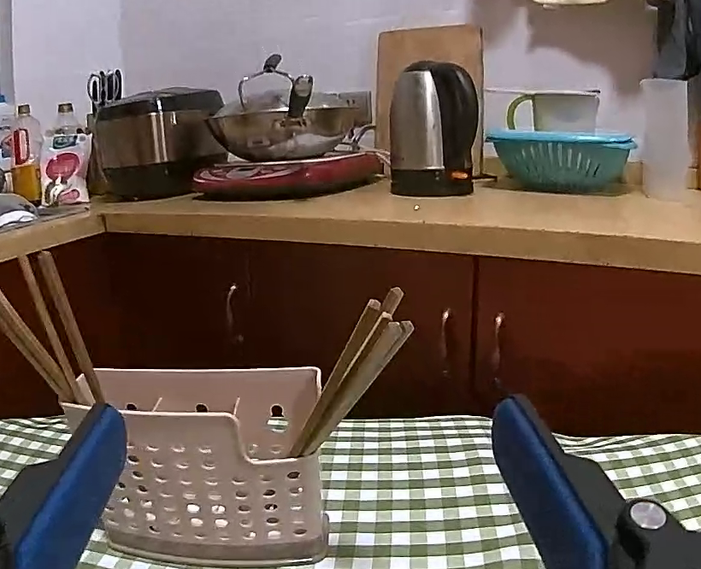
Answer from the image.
**Question:** The point at (461, 469) or the point at (133, 39): which one is farther away from the camera? Return JSON.
**Answer:** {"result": "point at (133, 39)"}

**Question:** Is the distance from the camera to the point at (217, 38) greater than the distance to the point at (392, 217)? Return JSON.
**Answer:** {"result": true}

**Question:** Please tell me the depth of the point at (285, 297) as seen from the camera. In m, please. Return JSON.
**Answer:** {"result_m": 0.812}

**Question:** The point at (490, 219) vs the point at (26, 558): how much deeper into the scene is the first in m? Return JSON.
**Answer:** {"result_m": 0.611}

**Question:** how far is it the point at (392, 217) to the point at (217, 38)
In m, please. Return JSON.
**Answer:** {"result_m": 1.020}

